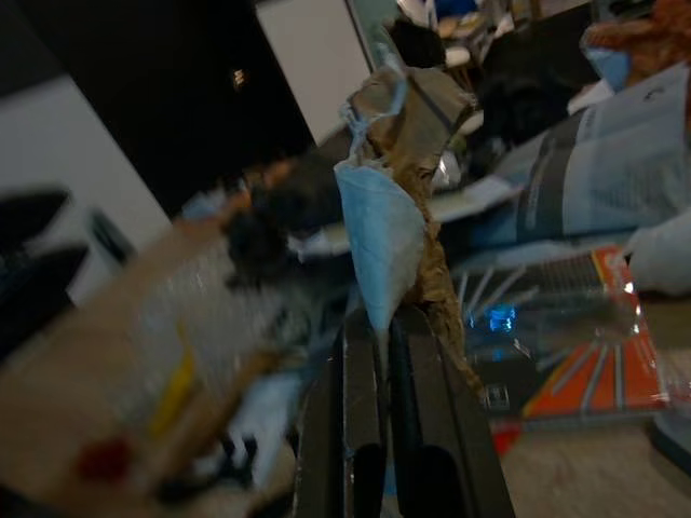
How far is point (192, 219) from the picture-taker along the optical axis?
826 millimetres

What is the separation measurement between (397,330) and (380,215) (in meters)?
0.03

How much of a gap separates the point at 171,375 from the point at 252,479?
13.1cm

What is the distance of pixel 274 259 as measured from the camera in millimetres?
387

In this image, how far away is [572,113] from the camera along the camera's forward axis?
40.4 centimetres

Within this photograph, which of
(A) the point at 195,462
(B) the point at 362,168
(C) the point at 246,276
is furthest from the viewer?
(C) the point at 246,276

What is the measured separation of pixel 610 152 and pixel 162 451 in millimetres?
392

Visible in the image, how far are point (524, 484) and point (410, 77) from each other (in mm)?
195

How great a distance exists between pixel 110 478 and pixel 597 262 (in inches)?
14.11

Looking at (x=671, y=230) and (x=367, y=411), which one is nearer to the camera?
(x=367, y=411)

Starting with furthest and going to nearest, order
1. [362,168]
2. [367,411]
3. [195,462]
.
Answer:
[195,462] > [362,168] > [367,411]

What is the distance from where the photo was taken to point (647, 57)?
36.9cm

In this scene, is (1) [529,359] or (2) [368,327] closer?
(2) [368,327]

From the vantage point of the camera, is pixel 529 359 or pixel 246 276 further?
pixel 246 276

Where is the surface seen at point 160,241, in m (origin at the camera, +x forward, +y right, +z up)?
(0.812, -0.345, 0.021)

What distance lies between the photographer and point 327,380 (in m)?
0.08

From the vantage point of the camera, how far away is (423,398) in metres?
0.07

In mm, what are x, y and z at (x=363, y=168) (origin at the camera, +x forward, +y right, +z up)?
(99, 4, 19)

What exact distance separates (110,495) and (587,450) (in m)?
0.30

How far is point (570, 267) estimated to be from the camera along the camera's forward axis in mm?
268

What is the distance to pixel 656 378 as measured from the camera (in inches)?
8.24

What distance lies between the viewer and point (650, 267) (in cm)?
25.0

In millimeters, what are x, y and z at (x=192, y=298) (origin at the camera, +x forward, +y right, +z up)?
(390, -137, -41)
